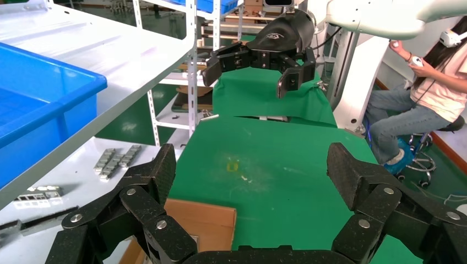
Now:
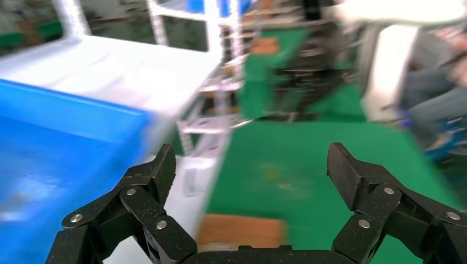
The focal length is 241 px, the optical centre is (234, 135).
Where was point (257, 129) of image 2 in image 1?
[225, 124]
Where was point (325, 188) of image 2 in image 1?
[283, 183]
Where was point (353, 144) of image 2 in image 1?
[316, 145]
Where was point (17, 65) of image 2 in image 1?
out of view
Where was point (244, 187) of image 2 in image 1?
[204, 177]
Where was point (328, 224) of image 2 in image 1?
[281, 216]
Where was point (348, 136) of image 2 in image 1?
[312, 137]
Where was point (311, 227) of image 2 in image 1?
[264, 218]
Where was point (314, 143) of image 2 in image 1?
[279, 141]
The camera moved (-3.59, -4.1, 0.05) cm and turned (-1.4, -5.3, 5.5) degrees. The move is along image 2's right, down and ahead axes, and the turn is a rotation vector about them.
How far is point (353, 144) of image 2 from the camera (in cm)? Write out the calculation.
Match in image 1: (316, 145)
Lens distortion: small
With the camera's turn undone = (316, 145) rotated by (1.4, 5.3, -5.5) degrees = (342, 130)
Disparity in y = 130 - 144 = -14 px
Pixels from centre = 130 - 135 = -5 px
Depth = (focal length * move down - pixels from centre * move ahead) / disparity = (241 * (-4.1) - (-5) * 0.05) / (-14) = (-988.1 - (-0.25)) / (-14) = -987.85 / (-14) = 70.6 cm
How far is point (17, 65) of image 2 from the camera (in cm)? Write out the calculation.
Match in image 1: out of view, so can't triangulate
Depth ≈ 71.9 cm
